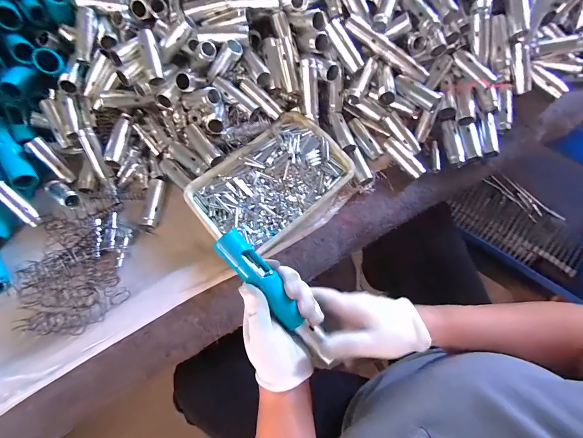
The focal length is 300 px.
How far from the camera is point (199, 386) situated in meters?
0.516

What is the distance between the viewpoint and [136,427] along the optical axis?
1.009 m

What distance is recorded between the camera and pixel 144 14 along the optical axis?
16.80 inches

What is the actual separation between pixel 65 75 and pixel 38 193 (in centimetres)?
17.1

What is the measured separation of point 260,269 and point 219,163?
0.178 meters

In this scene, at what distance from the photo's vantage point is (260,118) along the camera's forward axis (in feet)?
1.373

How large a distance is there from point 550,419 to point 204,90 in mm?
465

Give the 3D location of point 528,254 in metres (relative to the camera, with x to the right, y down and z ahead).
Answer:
(0.552, 0.082, 0.689)

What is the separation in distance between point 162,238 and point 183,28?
282mm

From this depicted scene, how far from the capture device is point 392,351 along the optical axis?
291 mm

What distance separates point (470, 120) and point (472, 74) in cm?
6.4

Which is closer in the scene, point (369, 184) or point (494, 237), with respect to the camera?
point (369, 184)

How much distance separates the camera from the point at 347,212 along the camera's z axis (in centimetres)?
41.7

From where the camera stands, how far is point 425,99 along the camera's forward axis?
406mm

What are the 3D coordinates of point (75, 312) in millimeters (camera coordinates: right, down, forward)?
(-265, 115, 363)

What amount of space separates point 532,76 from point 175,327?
24.24 inches

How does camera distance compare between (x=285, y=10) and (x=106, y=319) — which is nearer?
(x=106, y=319)

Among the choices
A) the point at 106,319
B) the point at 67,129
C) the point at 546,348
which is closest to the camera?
the point at 546,348

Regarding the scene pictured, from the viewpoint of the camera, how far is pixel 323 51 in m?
0.413

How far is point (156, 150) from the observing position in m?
0.438

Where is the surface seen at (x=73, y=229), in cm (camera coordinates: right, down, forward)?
(-29.5, 1.4, 40.0)

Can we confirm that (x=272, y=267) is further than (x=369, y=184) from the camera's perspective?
No

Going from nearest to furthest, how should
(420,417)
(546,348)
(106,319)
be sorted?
(420,417)
(546,348)
(106,319)
